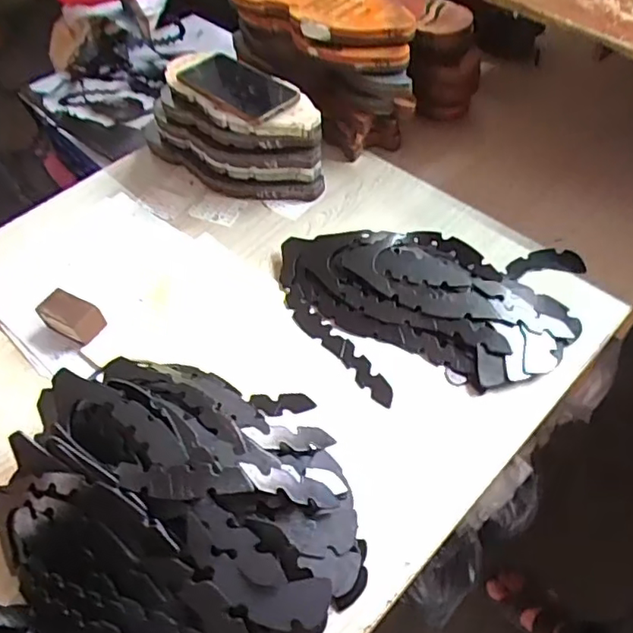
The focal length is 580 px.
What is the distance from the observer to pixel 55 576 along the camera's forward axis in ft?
1.512

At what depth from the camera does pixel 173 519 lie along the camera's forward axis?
0.437 metres

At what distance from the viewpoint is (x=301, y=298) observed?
65.6cm

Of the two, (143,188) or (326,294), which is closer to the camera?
(326,294)

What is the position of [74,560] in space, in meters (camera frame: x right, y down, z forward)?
(-0.191, 0.192, 0.455)

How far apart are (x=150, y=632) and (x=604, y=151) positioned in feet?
2.653

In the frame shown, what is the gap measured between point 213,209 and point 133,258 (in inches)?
5.16

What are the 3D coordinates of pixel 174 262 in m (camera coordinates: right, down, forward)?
(-0.175, -0.066, 0.710)

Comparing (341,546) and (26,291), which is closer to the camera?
(341,546)

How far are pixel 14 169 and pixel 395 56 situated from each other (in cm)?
128.9

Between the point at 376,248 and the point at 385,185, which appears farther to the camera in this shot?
the point at 385,185

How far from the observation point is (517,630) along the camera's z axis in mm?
1013

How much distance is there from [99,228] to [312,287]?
0.317 meters

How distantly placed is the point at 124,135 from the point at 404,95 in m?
0.927

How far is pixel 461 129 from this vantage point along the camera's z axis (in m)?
0.828

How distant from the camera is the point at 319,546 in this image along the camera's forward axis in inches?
18.27

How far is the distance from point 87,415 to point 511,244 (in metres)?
0.501

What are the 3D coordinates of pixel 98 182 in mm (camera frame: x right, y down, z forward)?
(-319, -196, 846)

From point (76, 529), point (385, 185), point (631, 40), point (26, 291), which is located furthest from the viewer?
point (385, 185)

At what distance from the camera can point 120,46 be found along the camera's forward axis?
5.783 feet

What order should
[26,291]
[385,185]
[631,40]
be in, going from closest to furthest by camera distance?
[631,40] < [26,291] < [385,185]

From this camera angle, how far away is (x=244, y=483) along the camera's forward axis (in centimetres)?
44.8

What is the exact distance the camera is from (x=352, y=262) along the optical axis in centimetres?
65.1
